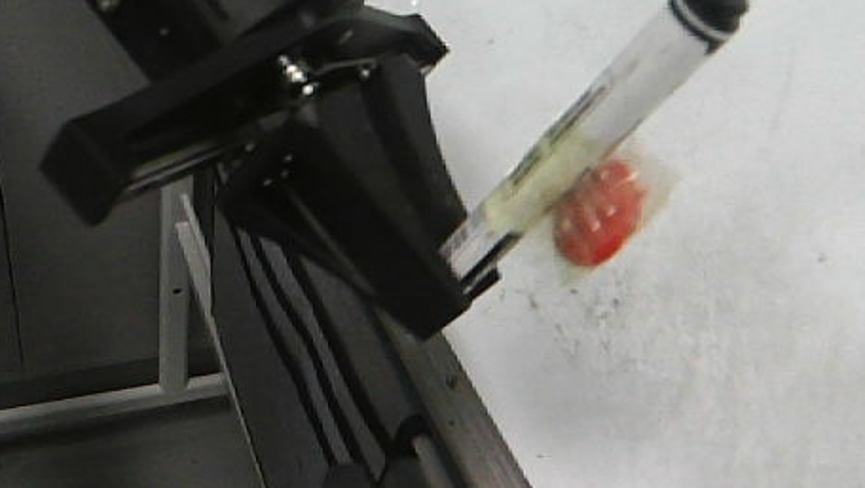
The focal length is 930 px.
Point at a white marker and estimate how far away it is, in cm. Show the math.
Pixel: (598, 107)
Edges: (571, 106), (613, 149)
Size in the image = sqrt((613 - 571)^2 + (149 - 106)^2) = 60 px
True size ≈ 1.4 cm
Distance from the camera = focal length * true size / size in the image = 930 * 1.4 / 60 = 21.7 cm
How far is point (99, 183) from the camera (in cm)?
22.2
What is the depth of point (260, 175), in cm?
25.4
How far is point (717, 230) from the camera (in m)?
0.316
